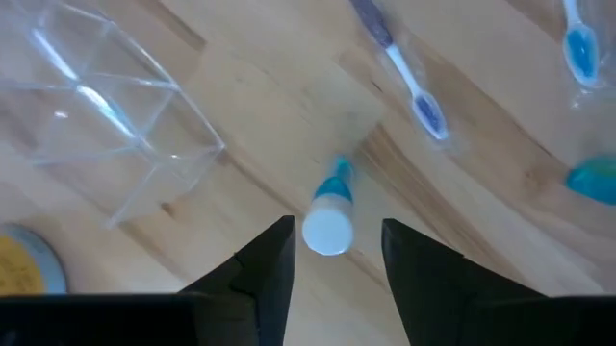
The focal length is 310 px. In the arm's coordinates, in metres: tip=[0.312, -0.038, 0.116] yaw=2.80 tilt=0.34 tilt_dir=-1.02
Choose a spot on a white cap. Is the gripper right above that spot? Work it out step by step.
White cap: pixel (328, 225)
Spot straight below the gripper: (347, 215)
Offset right in the picture ≈ -0.008 m
Offset up in the picture ≈ -0.005 m
Picture right, in the arm's axes = (cos(yaw), sin(yaw)) = (cos(2.80), sin(2.80)) = (-0.942, 0.335)
Picture up, in the arm's axes = (-sin(yaw), cos(yaw)) = (-0.335, -0.942)
Move = offset right × picture right + offset up × picture up = -0.008 × (-0.942, 0.335) + (-0.005) × (-0.335, -0.942) = (0.009, 0.002) m
Goal = tip + move = (0.312, -0.038) + (0.009, 0.002) = (0.321, -0.036) m
Length of the move = √(0.009² + 0.002²) = 0.009 m
Lined up (within 0.02 m)? 0.009 < 0.02, so yes
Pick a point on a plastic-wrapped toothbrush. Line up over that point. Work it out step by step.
Plastic-wrapped toothbrush: pixel (424, 105)
Spot straight below the gripper: (347, 215)
Offset right in the picture ≈ 0.034 m
Offset up in the picture ≈ 0.050 m
Picture right, in the arm's axes = (cos(yaw), sin(yaw)) = (cos(2.80), sin(2.80)) = (-0.942, 0.335)
Picture up, in the arm's axes = (-sin(yaw), cos(yaw)) = (-0.335, -0.942)
Move = offset right × picture right + offset up × picture up = 0.034 × (-0.942, 0.335) + 0.050 × (-0.335, -0.942) = (-0.049, -0.036) m
Goal = tip + move = (0.312, -0.038) + (-0.049, -0.036) = (0.263, -0.074) m
Length of the move = √((-0.049)² + (-0.036)²) = 0.061 m
Lined up to begin with (within 0.02 m)? 0.061 ≥ 0.02, so no
